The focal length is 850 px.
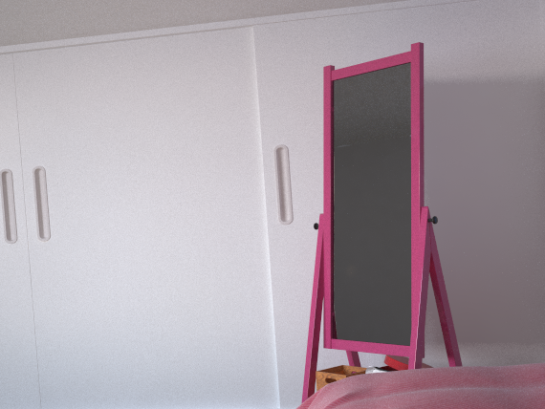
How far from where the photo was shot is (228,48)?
3.77m

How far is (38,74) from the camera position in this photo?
3887 millimetres

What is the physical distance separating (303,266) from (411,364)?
0.87 metres

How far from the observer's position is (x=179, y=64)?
3.80 metres

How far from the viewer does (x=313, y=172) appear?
3.70 m

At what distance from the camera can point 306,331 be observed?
3.71 metres

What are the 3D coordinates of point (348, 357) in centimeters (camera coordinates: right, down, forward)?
(32, 64, 352)

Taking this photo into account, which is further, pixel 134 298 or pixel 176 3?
pixel 134 298

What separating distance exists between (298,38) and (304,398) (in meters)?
1.53

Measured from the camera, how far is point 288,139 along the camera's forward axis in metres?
3.72

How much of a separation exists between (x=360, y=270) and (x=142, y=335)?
1.13 metres

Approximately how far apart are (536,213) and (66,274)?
2092 millimetres

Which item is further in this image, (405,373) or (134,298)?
(134,298)

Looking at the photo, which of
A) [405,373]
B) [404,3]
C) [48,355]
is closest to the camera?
[405,373]

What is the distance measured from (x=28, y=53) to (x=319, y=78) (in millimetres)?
1352

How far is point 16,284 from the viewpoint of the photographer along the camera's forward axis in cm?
390

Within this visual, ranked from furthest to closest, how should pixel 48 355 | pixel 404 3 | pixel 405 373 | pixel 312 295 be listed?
pixel 48 355 → pixel 404 3 → pixel 312 295 → pixel 405 373

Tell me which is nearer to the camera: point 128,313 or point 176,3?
point 176,3

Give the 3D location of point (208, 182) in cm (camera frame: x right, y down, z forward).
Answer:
(-28, -10, 378)

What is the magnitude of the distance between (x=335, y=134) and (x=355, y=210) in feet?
1.08

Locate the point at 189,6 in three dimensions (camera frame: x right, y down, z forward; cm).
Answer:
(-35, -83, 359)

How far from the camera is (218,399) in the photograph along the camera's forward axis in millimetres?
3776

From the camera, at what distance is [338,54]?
3692 millimetres
